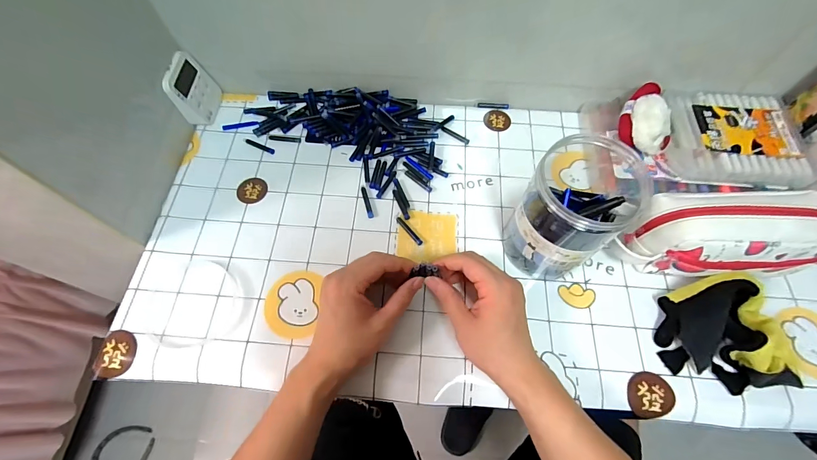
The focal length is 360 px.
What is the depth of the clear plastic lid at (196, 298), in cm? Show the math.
Endpoints: (220, 263), (168, 348)
Actual size ≈ 11.5 cm
Size in pixels = √((220 − 168)² + (348 − 263)²) = 100 px
Distance from the camera = focal length × actual size ÷ size in pixels = 360 × 11.5 ÷ 100 = 41.4 cm
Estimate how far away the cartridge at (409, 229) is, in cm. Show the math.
Endpoints: (397, 217), (421, 245)
Actual size ≈ 4.7 cm
Size in pixels = √((421 − 397)² + (245 − 217)²) = 37 px
Distance from the camera = focal length × actual size ÷ size in pixels = 360 × 4.7 ÷ 37 = 45.7 cm
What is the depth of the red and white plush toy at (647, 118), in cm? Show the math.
Endpoints: (646, 82), (646, 155)
Actual size ≈ 9.5 cm
Size in pixels = 155 − 82 = 73 px
Distance from the camera = focal length × actual size ÷ size in pixels = 360 × 9.5 ÷ 73 = 46.8 cm
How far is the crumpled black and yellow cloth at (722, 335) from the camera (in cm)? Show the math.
Endpoints: (653, 341), (792, 341)
Actual size ≈ 15.0 cm
Size in pixels = 792 − 653 = 139 px
Distance from the camera = focal length × actual size ÷ size in pixels = 360 × 15.0 ÷ 139 = 38.8 cm
